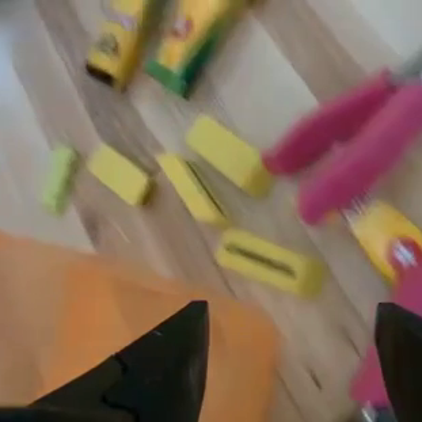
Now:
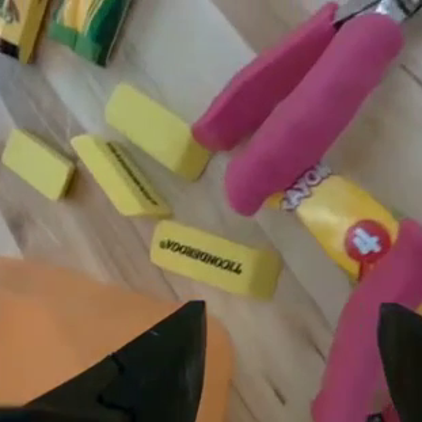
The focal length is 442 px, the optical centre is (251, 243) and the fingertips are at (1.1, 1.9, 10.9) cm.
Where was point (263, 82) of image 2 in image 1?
[325, 125]
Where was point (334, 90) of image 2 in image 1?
[385, 137]
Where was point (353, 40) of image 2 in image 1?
[404, 102]
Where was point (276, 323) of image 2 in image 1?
[318, 319]
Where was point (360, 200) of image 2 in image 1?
[400, 222]
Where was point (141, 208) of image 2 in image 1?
[212, 216]
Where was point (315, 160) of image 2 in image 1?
[365, 188]
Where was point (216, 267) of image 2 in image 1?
[272, 269]
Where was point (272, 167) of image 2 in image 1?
[331, 191]
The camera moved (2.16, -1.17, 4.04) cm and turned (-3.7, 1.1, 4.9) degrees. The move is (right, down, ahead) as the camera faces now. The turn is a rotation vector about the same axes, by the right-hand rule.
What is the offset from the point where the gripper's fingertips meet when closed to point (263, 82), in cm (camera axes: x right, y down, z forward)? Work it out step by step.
Match in image 1: (325, 125)
Lens distortion: small
With the camera's turn undone = (325, 125) rotated by (3.7, -1.1, -4.9) degrees = (306, 89)
Disparity in x = 306 − 263 = 43 px
Pixels from centre = 306 − 251 = 55 px
Depth = (focal length × move right − pixels from centre × move ahead) / disparity = (442 × 2.16 − 55 × 4.04) / 43 = (954.72 − 222.2) / 43 = 732.52 / 43 = 17.0 cm
Right of the camera = (x − centre x) × depth / focal length = (263 − 251) × 17.0 / 442 = 0.5 cm
Down from the camera = (y − centre y) × depth / focal length = (82 − 243) × 17.0 / 442 = -6.2 cm
Offset = (right, down, depth) − fingertips = (0.5, -6.2, 17.0) − (1.1, 1.9, 10.9) = (-0.6, -8.1, 6.1) cm
Between the fingers? no
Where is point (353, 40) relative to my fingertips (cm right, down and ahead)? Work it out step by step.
Match in image 1: (404, 102)
Lens distortion: small
With the camera's turn undone = (404, 102) rotated by (3.7, -1.1, -4.9) degrees = (384, 58)
Disparity in x = 384 − 353 = 31 px
Pixels from centre = 384 − 251 = 133 px
Depth = (focal length × move right − pixels from centre × move ahead) / disparity = (442 × 2.16 − 133 × 4.04) / 31 = (954.72 − 537.32) / 31 = 417.4 / 31 = 13.5 cm
Right of the camera = (x − centre x) × depth / focal length = (353 − 251) × 13.5 / 442 = 3.1 cm
Down from the camera = (y − centre y) × depth / focal length = (40 − 243) × 13.5 / 442 = -6.2 cm
Offset = (right, down, depth) − fingertips = (3.1, -6.2, 13.5) − (1.1, 1.9, 10.9) = (2.0, -8.1, 2.6) cm
Between the fingers? no
